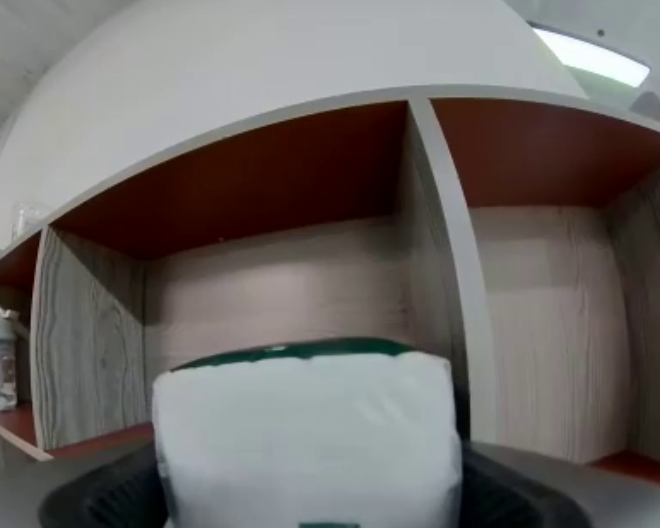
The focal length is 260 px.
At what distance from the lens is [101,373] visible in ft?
0.61

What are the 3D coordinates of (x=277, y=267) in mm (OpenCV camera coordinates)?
(-52, 3, 256)

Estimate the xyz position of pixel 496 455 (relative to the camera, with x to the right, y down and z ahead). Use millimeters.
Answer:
(56, 57, 62)

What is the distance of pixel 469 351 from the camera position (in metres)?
0.09

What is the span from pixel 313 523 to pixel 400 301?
198mm

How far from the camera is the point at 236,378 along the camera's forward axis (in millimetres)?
65

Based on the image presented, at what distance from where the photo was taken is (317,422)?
61mm

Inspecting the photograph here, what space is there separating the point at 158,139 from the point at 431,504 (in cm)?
50.5

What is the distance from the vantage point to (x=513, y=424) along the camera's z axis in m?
0.18

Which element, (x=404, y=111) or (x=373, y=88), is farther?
(x=373, y=88)

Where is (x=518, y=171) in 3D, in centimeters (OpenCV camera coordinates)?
(14.9, -7.8, 18.7)

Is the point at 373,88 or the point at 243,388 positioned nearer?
the point at 243,388

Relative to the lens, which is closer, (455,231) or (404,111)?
(455,231)

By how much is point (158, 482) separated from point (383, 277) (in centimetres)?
22.2

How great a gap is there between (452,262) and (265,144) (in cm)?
12.5

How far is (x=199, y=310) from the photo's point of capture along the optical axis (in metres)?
0.25

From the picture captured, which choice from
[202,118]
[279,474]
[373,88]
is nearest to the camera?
[279,474]

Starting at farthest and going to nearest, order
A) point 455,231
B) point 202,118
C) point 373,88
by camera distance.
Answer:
point 202,118 → point 373,88 → point 455,231

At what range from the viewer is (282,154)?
0.17 meters

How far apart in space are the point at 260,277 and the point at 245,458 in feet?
0.68

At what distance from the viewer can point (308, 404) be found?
0.06 meters

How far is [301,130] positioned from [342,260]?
129 millimetres

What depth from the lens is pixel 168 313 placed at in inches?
10.19
